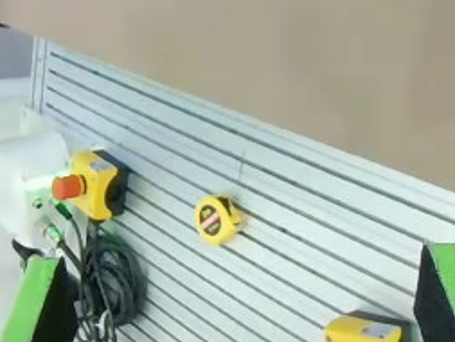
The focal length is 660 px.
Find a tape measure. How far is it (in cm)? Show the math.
Position in the image: (216, 213)
Opposite edges: (202, 198), (229, 238)
Apparent size = √((229 − 202)² + (238 − 198)²) = 48 px
Physical size ≈ 6.2 cm
Depth = focal length × physical size ÷ apparent size = 660 × 6.2 ÷ 48 = 85.2 cm
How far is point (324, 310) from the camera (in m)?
0.712
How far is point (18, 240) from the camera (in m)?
1.071
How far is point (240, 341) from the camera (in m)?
0.813
